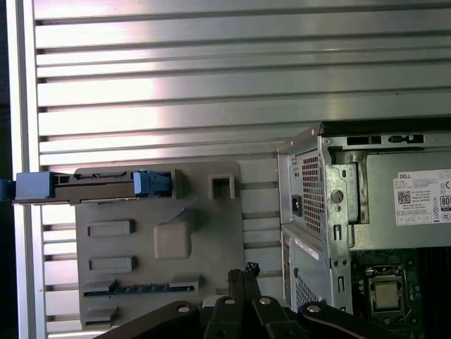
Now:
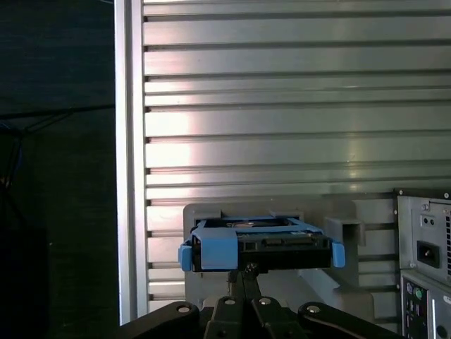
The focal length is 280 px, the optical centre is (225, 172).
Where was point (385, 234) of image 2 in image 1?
[269, 192]
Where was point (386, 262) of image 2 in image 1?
[271, 219]
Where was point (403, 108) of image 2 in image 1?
[284, 72]
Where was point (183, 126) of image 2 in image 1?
[75, 95]
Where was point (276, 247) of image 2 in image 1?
[88, 180]
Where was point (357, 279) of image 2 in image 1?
[242, 236]
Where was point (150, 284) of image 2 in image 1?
[45, 245]
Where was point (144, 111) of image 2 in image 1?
[37, 82]
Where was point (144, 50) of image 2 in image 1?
[35, 24]
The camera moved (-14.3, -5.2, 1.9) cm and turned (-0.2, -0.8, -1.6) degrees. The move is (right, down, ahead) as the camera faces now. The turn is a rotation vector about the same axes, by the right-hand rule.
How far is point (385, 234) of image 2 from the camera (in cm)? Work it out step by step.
In image 1: (269, 192)
Lens distortion: small
Without the rotation = (269, 192) rotated by (0.2, 0.8, 1.6) degrees = (272, 192)
Parallax in x = 272 − 385 = -113 px
Pixels from centre = 272 − 225 = 47 px
Depth = (focal length × move right − pixels from centre × move ahead) ÷ parallax = (280 × (-14.3) − 47 × 1.9) ÷ (-113) = (-4004 − 89.3) ÷ (-113) = -4093.3 ÷ (-113) = 36.2 cm
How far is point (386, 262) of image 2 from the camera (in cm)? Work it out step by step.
In image 1: (271, 219)
Lens distortion: small
Without the rotation = (271, 219) rotated by (0.2, 0.8, 1.6) degrees = (274, 219)
Parallax in x = 274 − 386 = -112 px
Pixels from centre = 274 − 225 = 49 px
Depth = (focal length × move right − pixels from centre × move ahead) ÷ parallax = (280 × (-14.3) − 49 × 1.9) ÷ (-112) = (-4004 − 93.1) ÷ (-112) = -4097.1 ÷ (-112) = 36.6 cm
